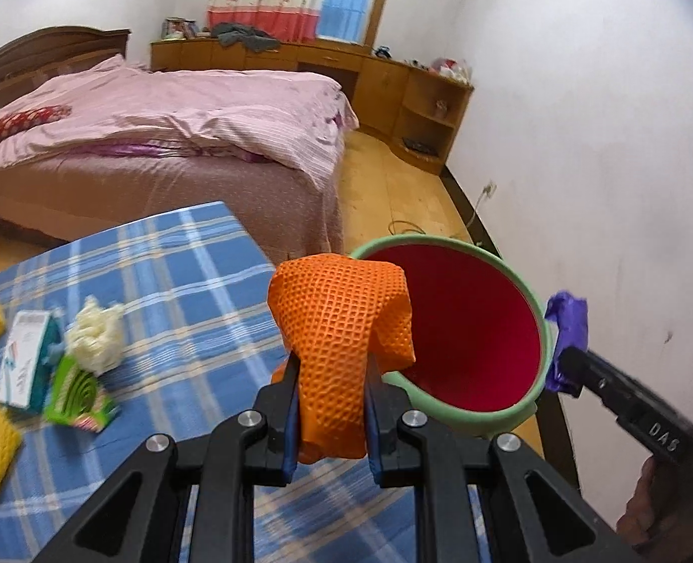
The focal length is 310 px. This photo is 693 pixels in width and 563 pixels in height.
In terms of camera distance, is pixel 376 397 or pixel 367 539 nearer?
pixel 376 397

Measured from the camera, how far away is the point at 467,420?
20.5cm

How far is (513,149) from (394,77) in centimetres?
156.8

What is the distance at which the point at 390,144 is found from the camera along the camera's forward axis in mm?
2600

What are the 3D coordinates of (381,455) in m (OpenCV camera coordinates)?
(0.009, 0.043, 0.068)

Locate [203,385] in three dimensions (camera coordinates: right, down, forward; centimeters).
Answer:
(-10.5, 7.7, 20.2)

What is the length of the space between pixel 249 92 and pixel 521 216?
1.367m

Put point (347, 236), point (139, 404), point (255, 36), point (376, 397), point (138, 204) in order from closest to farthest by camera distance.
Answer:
1. point (376, 397)
2. point (139, 404)
3. point (138, 204)
4. point (347, 236)
5. point (255, 36)

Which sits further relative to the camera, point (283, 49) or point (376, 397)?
point (283, 49)

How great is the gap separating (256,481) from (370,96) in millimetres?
3051

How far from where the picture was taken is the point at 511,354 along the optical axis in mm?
334

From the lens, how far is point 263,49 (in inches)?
89.32

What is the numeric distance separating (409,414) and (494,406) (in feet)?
0.999

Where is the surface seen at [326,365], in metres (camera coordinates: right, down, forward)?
(-0.007, 0.028, 0.100)

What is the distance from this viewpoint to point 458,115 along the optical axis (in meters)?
1.995

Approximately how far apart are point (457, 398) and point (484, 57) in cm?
232.7

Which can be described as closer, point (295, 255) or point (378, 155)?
point (295, 255)

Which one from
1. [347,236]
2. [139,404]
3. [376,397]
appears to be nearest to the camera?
[376,397]

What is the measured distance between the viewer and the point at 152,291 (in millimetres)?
251

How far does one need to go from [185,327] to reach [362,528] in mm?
207

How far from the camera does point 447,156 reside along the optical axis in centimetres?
223.8

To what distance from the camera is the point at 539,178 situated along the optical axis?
3.736ft

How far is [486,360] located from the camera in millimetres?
380
